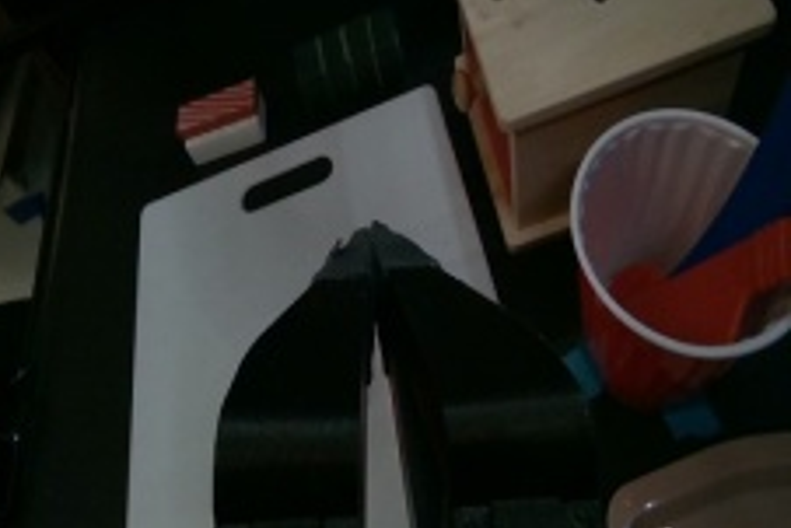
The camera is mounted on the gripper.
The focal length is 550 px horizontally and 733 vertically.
Q1. Length of the small red-and-white toy at (218,117) (longest side)?
A1. In the real world, the longest dimension of the small red-and-white toy at (218,117) is about 7.3 cm.

